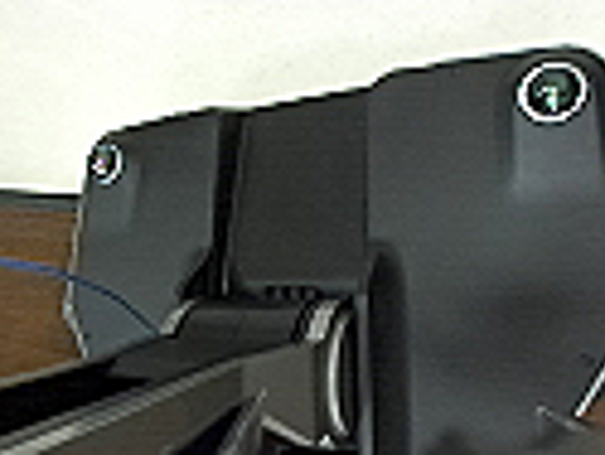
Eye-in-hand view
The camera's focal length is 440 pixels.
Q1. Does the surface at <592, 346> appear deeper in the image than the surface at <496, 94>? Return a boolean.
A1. false

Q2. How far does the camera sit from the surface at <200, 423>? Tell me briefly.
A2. About 238 mm.

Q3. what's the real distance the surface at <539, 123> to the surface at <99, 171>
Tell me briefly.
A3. Approximately 526 mm.

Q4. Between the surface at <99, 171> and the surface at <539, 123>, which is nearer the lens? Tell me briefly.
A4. The surface at <539, 123>.

